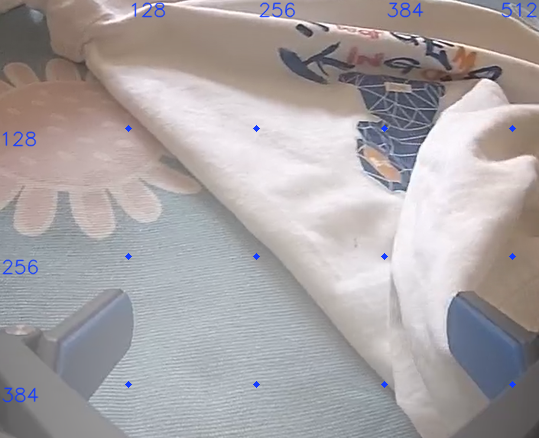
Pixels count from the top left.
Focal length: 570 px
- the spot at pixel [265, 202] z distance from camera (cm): 25.1
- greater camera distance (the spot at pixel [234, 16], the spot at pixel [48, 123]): spot at pixel [234, 16]
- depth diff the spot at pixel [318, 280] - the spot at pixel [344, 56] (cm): -10.4
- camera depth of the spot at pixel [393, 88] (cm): 34.3
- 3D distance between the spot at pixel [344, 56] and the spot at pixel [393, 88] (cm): 3.7
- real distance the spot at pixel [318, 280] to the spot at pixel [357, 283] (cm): 1.6
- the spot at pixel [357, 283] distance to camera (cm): 23.2
